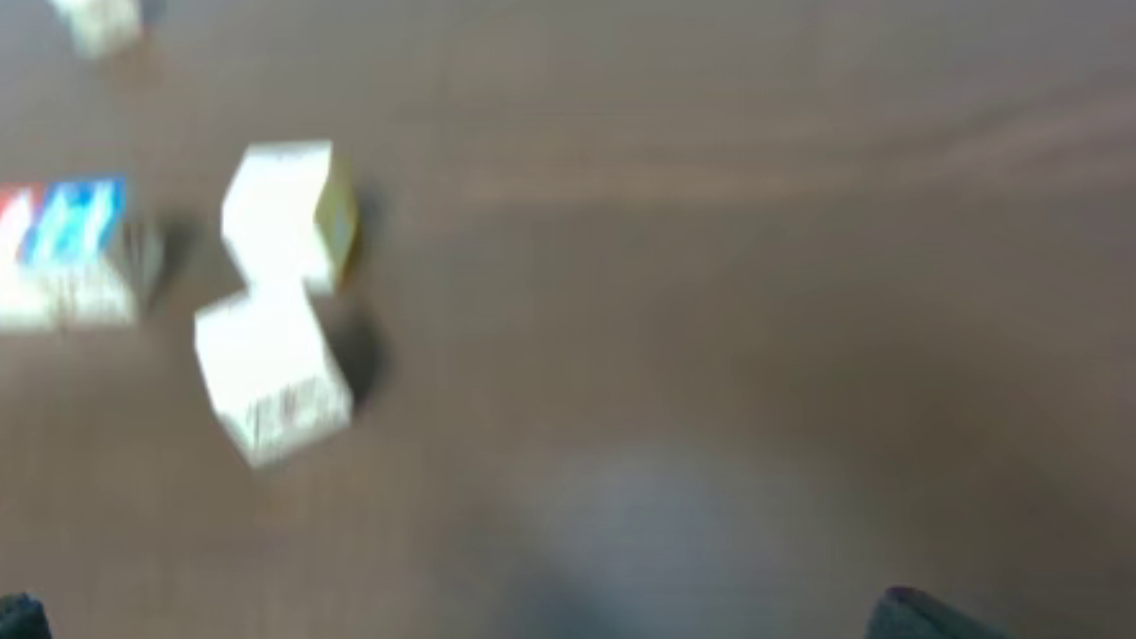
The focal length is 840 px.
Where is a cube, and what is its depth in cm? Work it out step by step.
Pixel: (291, 201)
Endpoints: (224, 216), (355, 216)
Size in pixels = 355 - 224 = 131 px
Actual size ≈ 4.2 cm
Depth = focal length * actual size / size in pixels = 840 * 4.2 / 131 = 26.9 cm
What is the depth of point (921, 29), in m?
0.294
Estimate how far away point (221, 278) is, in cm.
28.1
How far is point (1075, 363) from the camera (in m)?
0.201
